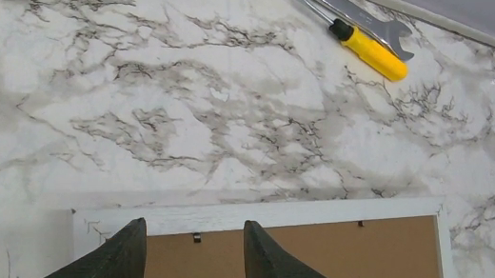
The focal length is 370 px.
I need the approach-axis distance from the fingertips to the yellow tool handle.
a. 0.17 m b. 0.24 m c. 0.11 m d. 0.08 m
b. 0.24 m
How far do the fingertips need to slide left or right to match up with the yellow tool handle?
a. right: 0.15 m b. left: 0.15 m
a. right: 0.15 m
